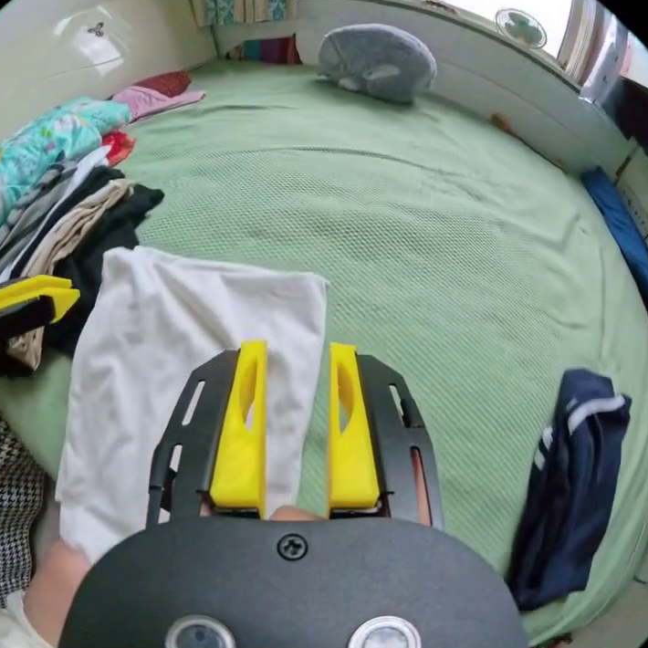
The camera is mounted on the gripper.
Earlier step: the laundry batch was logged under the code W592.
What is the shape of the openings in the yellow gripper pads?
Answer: Long, rounded ovals
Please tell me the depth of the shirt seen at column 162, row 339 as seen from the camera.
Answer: 24cm.
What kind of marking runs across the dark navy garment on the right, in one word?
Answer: Stripes
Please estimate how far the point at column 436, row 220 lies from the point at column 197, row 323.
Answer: 37cm.
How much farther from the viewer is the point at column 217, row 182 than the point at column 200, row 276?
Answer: 10cm.
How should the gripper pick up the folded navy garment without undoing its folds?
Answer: Grip all of its layers together and lift it slowly, keeping it level.
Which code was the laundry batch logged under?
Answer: The laundry batch was logged under the code W592.
